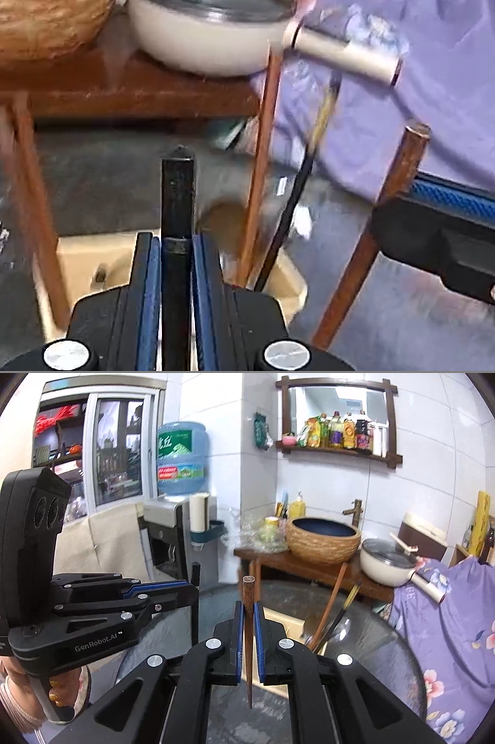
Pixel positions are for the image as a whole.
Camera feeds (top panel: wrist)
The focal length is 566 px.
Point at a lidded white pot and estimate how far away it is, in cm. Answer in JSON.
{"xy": [213, 25], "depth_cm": 83.3}
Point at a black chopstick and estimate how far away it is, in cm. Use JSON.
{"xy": [178, 201], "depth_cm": 12.2}
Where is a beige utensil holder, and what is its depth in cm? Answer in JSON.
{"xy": [88, 272], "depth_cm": 32.3}
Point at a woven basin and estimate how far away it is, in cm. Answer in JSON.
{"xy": [6, 1], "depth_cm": 74.7}
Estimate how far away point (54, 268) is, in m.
0.297
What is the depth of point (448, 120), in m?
0.844
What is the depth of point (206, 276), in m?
0.103
